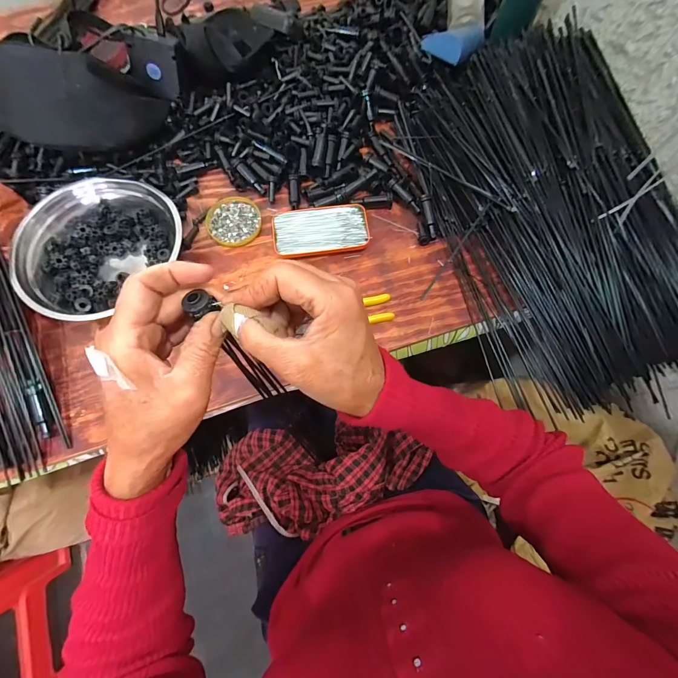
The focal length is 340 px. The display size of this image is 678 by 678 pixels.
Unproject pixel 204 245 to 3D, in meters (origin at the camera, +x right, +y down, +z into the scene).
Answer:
(-0.211, -0.147, 0.538)

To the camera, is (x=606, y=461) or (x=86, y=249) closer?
(x=86, y=249)

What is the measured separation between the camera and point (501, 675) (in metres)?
0.181

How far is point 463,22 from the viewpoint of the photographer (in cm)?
60.8

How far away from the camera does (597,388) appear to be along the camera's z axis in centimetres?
46.9

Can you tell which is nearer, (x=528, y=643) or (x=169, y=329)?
(x=528, y=643)

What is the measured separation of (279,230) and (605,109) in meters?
0.519

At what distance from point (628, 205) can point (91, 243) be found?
77.8 cm

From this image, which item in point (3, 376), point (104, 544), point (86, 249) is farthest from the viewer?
point (86, 249)

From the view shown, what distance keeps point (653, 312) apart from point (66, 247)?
840 millimetres

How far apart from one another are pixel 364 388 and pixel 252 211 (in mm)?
429

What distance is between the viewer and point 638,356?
467 mm

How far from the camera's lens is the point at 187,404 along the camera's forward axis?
0.211 meters

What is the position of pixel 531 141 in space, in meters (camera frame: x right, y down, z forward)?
(0.291, -0.298, 0.515)

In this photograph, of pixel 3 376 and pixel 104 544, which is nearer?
pixel 104 544

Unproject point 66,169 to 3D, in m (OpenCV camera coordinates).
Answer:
(-0.439, -0.273, 0.551)

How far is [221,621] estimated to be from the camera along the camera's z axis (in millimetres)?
1098

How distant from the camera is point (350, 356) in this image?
0.707 feet

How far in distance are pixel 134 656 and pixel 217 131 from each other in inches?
25.79

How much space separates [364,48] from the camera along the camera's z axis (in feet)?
1.912

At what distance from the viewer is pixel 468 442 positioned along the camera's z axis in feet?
0.947

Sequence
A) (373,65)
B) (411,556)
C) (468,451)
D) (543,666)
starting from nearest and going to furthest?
(543,666) → (468,451) → (411,556) → (373,65)

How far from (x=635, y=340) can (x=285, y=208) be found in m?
0.546
